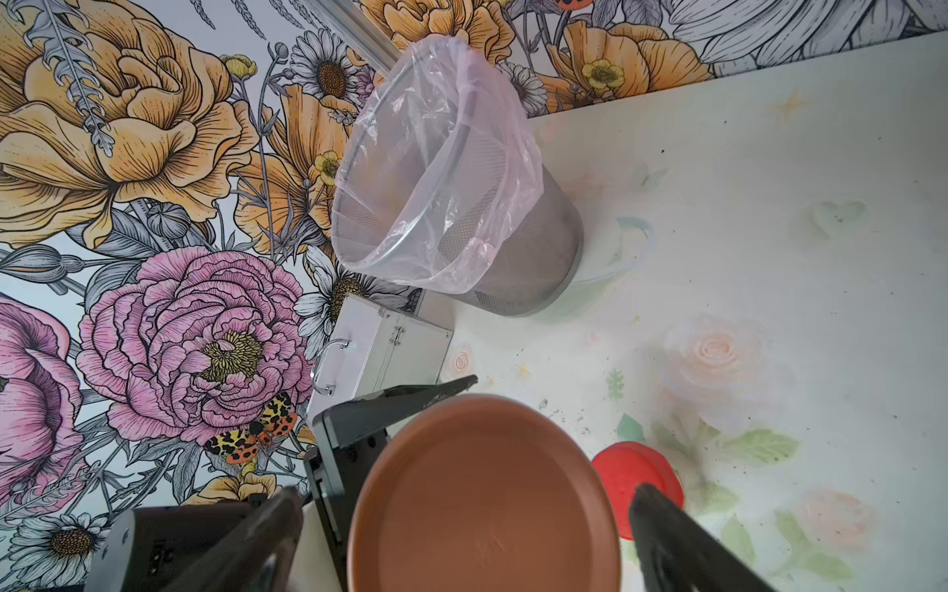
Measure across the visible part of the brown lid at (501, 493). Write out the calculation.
Physical size ≈ 7.5 cm
Endpoints: (360, 493), (605, 493)
Apparent size = 605 - 360 = 245 px
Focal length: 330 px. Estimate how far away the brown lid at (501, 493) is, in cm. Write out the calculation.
Depth = focal length · physical size / apparent size = 330 · 7.5 / 245 = 10.1 cm
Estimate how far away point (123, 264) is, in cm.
48.2
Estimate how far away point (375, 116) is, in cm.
44.9
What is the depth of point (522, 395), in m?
0.508
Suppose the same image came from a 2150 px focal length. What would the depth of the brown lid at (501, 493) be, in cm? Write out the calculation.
Depth = focal length · physical size / apparent size = 2150 · 7.5 / 245 = 65.8 cm
